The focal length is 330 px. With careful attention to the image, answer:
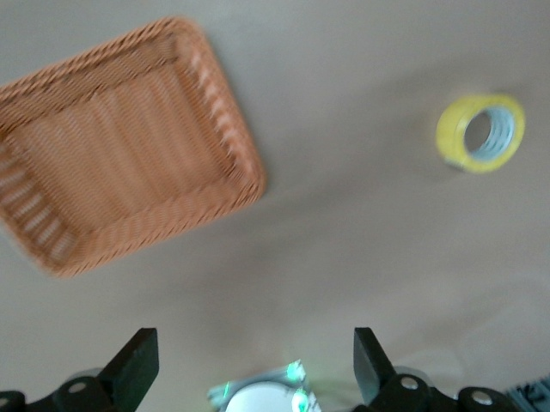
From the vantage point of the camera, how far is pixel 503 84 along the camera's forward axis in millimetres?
499

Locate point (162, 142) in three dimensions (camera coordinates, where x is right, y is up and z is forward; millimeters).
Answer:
(-162, 96, 469)

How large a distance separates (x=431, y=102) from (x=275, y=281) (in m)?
0.378

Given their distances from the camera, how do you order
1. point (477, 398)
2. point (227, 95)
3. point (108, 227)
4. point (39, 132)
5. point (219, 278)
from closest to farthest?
point (477, 398), point (227, 95), point (39, 132), point (108, 227), point (219, 278)

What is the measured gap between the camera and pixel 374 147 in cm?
51.1

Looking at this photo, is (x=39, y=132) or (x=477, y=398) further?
(x=39, y=132)

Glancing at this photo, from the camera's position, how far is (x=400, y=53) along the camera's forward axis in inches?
18.40

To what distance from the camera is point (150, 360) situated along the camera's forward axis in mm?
143

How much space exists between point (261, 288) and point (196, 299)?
11.3 cm

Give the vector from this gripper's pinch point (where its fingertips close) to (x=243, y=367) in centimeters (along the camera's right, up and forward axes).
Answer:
(-5.5, -24.0, 46.9)

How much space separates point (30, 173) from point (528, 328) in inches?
36.94

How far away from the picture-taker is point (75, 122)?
448mm

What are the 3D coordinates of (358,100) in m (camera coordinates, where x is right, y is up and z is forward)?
(0.118, 0.159, 0.484)

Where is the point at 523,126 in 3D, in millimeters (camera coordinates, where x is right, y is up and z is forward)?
(358, 121, 479)

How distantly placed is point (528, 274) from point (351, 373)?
1.292ft

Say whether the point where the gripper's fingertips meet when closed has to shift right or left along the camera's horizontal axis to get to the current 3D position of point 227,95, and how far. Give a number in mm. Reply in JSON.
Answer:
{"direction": "left", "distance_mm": 51}

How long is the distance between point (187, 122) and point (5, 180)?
0.252 meters

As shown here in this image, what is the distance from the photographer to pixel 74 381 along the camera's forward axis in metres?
0.105

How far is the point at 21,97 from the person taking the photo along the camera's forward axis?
0.391 metres

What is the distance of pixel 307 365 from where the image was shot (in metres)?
0.649

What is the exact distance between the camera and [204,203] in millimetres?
473

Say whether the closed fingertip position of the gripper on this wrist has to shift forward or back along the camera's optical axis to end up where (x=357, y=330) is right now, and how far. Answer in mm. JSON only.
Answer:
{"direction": "back", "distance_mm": 19}

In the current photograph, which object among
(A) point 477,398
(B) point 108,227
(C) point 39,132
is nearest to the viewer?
(A) point 477,398

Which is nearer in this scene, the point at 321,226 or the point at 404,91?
the point at 404,91

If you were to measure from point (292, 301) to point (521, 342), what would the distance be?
505mm

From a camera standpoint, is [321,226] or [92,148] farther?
[321,226]

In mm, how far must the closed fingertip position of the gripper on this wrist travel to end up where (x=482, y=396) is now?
98
